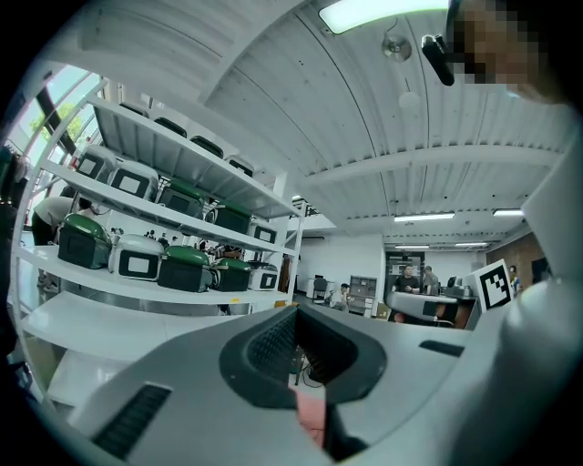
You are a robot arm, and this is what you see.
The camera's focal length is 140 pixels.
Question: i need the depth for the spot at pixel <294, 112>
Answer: Around 126cm.

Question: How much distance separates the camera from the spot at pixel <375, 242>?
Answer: Around 415cm.

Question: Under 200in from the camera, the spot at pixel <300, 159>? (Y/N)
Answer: Y.

